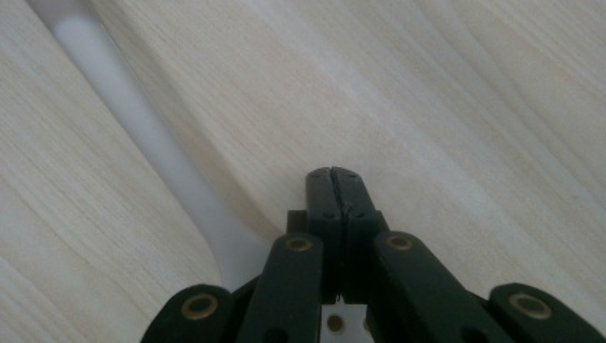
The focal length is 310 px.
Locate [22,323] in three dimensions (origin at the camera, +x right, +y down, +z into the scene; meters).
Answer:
(-0.114, 0.062, 0.126)

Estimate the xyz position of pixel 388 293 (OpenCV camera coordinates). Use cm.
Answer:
(1.8, 2.5, 6.4)

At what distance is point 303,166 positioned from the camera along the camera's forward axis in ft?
0.423

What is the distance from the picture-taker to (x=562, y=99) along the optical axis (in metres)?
0.130

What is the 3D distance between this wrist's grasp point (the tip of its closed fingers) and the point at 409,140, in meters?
0.044

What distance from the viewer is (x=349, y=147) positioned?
129 millimetres

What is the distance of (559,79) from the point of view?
0.130 meters

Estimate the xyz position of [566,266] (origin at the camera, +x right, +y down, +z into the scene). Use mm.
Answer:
(109, 39, 128)

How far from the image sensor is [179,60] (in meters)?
0.130

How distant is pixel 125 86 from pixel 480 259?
6.38 inches

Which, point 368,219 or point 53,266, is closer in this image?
point 368,219

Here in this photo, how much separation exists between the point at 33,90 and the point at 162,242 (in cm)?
8.4

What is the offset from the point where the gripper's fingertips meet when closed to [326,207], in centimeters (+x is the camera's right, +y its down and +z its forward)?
(-0.3, 0.3, -3.1)

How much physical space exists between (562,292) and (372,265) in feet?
0.360

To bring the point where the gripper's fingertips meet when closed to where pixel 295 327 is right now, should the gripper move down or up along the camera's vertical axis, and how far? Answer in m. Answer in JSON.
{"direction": "down", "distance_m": 0.018}

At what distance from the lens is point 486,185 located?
129 mm

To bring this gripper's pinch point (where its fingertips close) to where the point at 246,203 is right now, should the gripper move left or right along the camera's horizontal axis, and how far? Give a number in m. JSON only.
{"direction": "left", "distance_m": 0.032}

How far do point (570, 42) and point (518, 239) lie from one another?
8.6 cm

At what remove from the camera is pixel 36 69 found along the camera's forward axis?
5.11 inches

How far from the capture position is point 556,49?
0.131 meters

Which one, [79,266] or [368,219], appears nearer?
[368,219]

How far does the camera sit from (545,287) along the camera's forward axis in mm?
128

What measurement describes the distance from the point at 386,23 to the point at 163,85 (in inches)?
3.84

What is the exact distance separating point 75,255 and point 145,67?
83 mm
